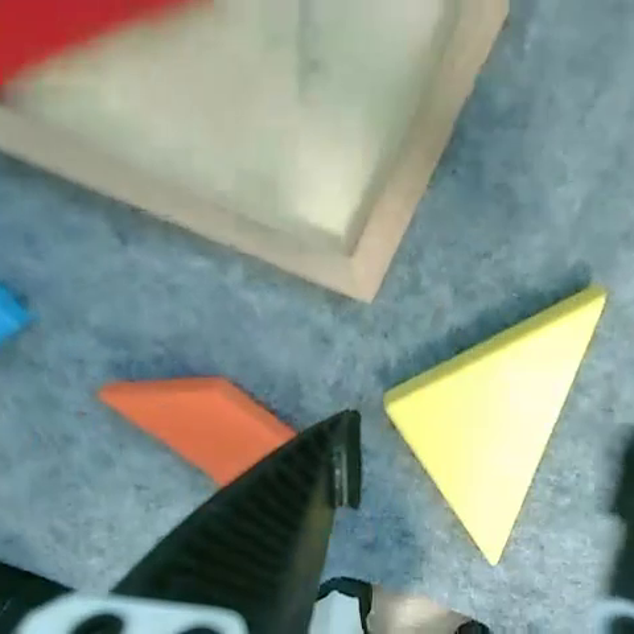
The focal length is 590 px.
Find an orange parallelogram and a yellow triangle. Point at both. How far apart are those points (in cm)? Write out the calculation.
Orange parallelogram: at (198, 420), depth ≈ 17.1 cm
Yellow triangle: at (503, 404), depth ≈ 16.7 cm
Difference across the image ≈ 8.7 cm
Depth difference = 17.1 − 16.7 = 0.4 cm
Straight-line distance = √(difference across the image² + depth difference²) = √(8.7² + 0.4²) = 8.7 cm
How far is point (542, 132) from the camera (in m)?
0.152
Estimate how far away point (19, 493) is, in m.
0.192
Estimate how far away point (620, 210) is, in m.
0.158
